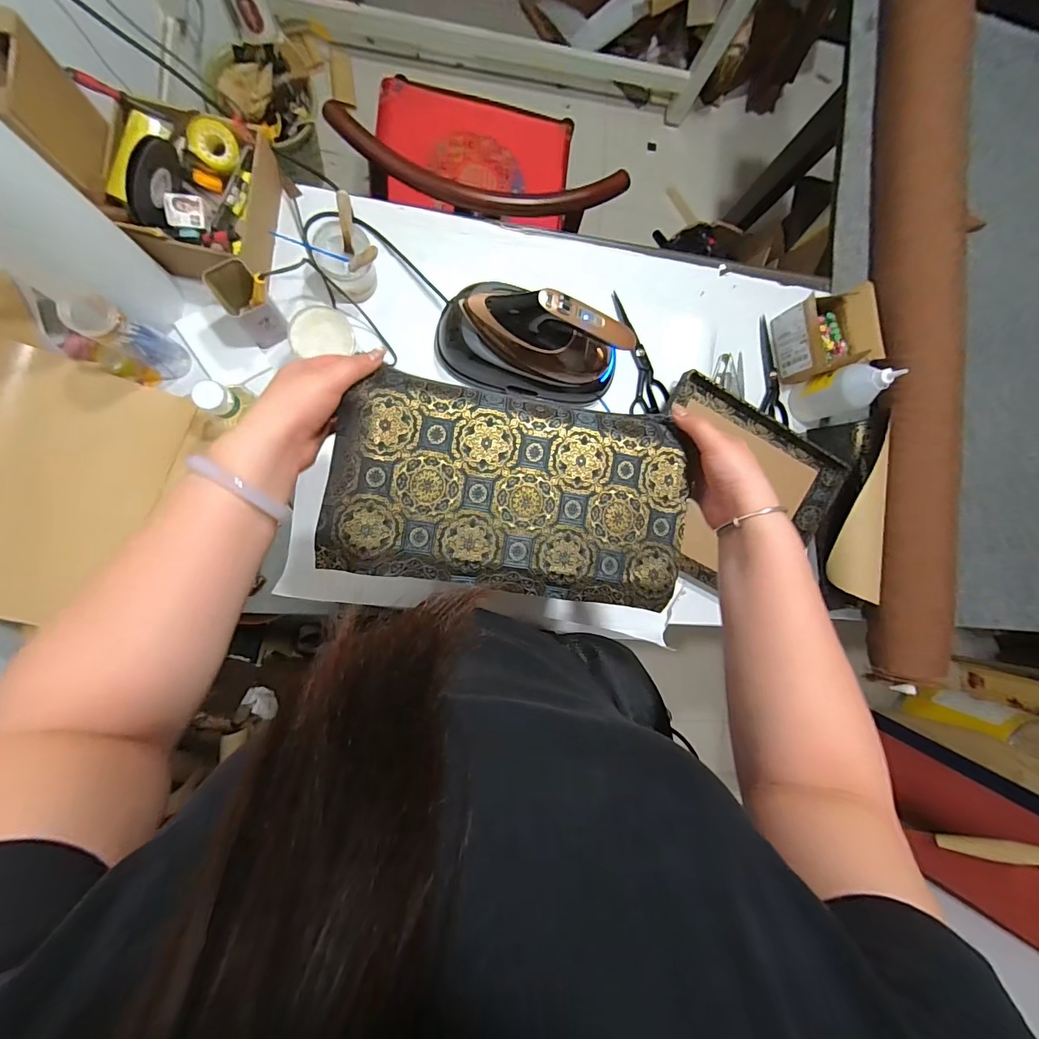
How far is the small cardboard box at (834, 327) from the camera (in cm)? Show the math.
Edges: (771, 347), (879, 320)
Real span ≈ 20.5 cm
Span in the image = √((879 − 771)² + (347 − 320)²) = 111 px
Focal length ≈ 460 px
Distance = focal length × real span / span in the image = 460 × 20.5 / 111 = 85.0 cm
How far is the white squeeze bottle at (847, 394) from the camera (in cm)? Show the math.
Edges: (789, 410), (907, 371)
Real span ≈ 22.5 cm
Span in the image = √((907 − 789)² + (410 − 371)²) = 124 px
Distance = focal length × real span / span in the image = 460 × 22.5 / 124 = 83.5 cm
